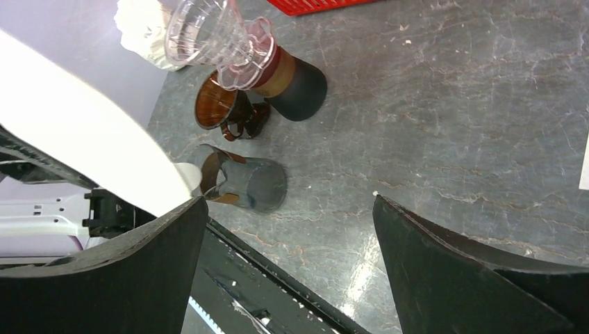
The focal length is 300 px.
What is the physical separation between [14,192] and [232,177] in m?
0.600

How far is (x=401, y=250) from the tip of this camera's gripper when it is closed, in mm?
58

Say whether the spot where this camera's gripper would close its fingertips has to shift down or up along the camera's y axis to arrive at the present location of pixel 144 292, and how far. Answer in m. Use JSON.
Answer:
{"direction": "down", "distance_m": 0.019}

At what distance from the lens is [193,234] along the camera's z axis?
12.9cm

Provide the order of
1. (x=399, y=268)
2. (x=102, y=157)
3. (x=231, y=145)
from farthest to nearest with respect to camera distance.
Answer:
(x=231, y=145), (x=102, y=157), (x=399, y=268)

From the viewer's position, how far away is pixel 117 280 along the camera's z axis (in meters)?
0.074

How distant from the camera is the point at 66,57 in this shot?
658mm

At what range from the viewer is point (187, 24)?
13.36 inches

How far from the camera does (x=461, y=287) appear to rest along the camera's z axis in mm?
73

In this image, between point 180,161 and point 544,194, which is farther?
point 180,161

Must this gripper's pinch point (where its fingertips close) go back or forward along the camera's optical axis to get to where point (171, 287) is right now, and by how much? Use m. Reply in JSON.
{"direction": "back", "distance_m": 0.044}

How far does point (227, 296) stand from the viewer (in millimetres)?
473

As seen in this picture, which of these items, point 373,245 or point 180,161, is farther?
point 180,161

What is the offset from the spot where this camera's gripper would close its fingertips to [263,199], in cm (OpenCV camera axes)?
(-4.1, 2.8, 28.0)

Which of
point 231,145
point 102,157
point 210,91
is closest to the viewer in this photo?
point 102,157

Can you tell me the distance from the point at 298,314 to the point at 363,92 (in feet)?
1.024

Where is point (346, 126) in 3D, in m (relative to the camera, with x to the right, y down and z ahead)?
(0.074, -0.057, 0.417)

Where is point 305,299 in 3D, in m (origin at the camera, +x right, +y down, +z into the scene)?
(0.017, 0.180, 0.407)

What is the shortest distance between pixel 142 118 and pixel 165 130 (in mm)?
159

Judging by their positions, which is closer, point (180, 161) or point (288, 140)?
point (288, 140)

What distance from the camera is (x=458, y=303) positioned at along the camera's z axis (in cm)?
7.4

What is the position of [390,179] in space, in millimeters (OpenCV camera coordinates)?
(119, 14, 364)

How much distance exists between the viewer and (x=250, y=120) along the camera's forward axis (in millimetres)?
504

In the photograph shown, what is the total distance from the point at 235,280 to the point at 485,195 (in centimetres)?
36.6

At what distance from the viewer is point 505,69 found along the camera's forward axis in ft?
1.039

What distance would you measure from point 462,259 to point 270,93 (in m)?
0.354

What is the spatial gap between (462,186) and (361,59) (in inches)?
8.73
